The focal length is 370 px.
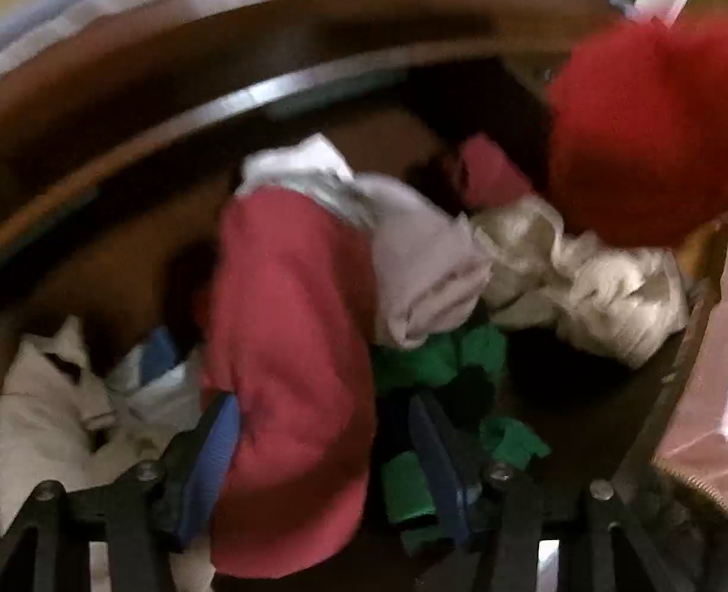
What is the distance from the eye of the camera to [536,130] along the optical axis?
7.80 inches

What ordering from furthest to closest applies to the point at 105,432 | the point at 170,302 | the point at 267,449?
1. the point at 170,302
2. the point at 105,432
3. the point at 267,449

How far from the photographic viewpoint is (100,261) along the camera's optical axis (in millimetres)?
186

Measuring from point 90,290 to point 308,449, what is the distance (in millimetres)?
180

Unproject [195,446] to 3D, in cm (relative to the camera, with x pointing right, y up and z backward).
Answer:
(-4.1, -3.7, -7.8)

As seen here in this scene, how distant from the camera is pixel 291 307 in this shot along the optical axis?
0.110 m

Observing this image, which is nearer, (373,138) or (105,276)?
(105,276)

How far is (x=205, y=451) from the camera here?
0.079m

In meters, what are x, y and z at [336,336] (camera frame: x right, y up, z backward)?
(-0.008, -0.012, -0.112)

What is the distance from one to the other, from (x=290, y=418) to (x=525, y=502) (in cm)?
6.6

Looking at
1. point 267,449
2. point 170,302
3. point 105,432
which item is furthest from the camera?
point 170,302

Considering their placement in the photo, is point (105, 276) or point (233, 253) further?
point (105, 276)

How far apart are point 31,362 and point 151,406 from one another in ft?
0.221

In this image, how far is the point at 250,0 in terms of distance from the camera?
0.081 m

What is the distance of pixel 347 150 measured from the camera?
0.803ft

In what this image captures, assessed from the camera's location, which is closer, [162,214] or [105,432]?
[105,432]

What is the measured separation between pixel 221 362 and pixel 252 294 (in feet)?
0.080

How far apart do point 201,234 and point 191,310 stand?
0.163 ft

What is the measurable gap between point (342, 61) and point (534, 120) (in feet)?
0.471

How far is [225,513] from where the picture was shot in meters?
0.085

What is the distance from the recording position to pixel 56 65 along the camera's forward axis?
6.1cm

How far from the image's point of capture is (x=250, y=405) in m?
0.101

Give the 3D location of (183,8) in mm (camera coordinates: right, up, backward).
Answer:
(-50, 86, -74)
